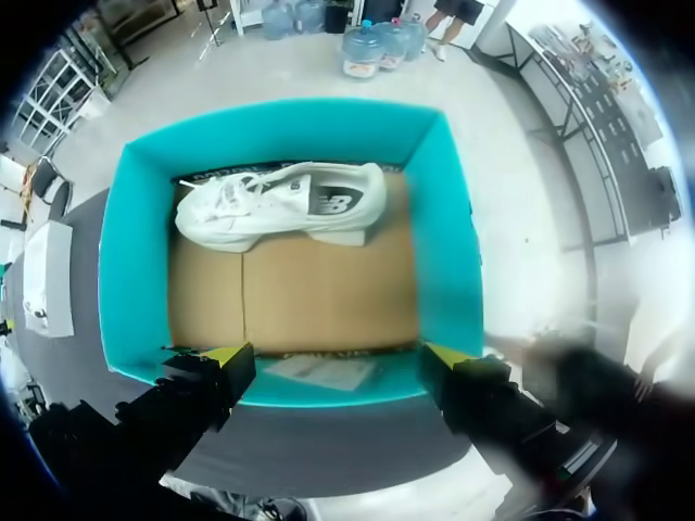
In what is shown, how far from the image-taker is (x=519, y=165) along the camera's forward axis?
1.20 meters

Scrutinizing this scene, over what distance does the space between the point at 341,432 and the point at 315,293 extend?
23.9 cm

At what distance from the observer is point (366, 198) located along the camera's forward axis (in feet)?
0.74

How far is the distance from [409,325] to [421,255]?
0.337 ft

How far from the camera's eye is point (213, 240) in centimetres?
26.8

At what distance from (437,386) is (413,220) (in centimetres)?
27.4

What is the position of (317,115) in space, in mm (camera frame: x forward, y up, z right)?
(214, 162, -25)

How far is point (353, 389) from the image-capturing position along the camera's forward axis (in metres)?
0.18

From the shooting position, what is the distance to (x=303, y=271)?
0.32 meters

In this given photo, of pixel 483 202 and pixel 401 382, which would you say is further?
pixel 483 202

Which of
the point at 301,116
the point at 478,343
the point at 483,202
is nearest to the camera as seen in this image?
the point at 478,343

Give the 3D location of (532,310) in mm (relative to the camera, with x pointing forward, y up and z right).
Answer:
(1085, -313, 1263)

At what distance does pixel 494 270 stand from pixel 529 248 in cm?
42.0

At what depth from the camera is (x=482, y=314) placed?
7.02 inches

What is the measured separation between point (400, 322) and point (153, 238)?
390mm

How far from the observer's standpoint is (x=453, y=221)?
21.9 cm

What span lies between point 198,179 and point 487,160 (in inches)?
61.11

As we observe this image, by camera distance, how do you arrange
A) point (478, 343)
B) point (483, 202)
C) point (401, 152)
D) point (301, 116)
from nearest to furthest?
point (478, 343)
point (301, 116)
point (401, 152)
point (483, 202)

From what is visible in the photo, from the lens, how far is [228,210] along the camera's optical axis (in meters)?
0.23

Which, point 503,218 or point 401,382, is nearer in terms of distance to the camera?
point 401,382

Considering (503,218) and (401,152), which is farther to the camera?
(503,218)

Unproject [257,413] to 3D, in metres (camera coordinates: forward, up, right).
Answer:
(0.295, -0.241, -0.132)

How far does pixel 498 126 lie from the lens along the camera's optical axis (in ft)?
4.00
